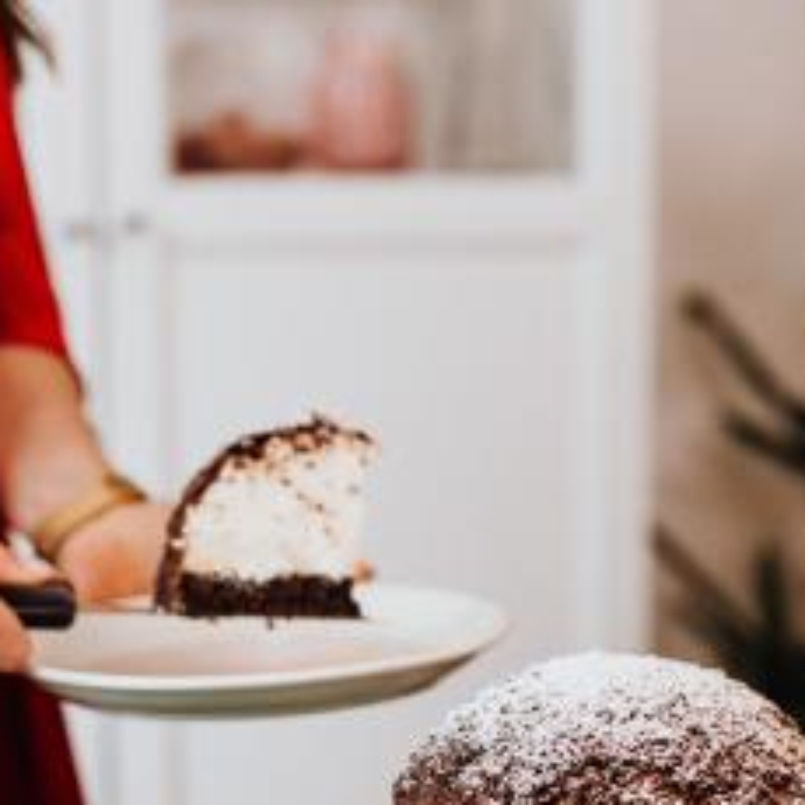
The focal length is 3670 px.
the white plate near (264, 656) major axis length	21.8 cm
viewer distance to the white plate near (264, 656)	170.7 cm
